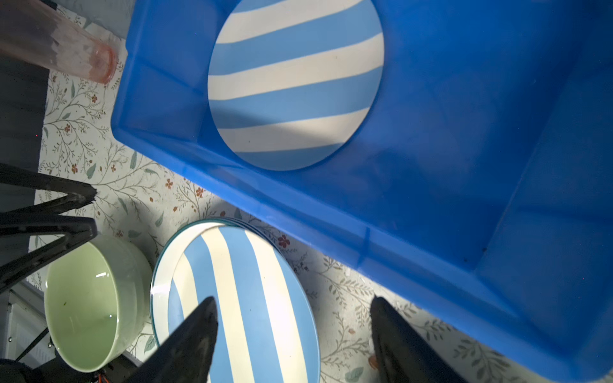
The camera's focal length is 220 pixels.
Question: In relation to the plate at (x=297, y=65), is the pale green bowl at (x=99, y=280) right or left in the image?
Options: right | left
Answer: left

Question: Up or down in the image: which way must the plate at (x=297, y=65) move to reach the pale green bowl at (x=99, y=280)?
Options: down | up
Answer: down

Question: Is the gripper's fingertip position past the pale green bowl at (x=99, y=280) after moving 10 centimeters forward?
Options: No | Yes
Answer: No

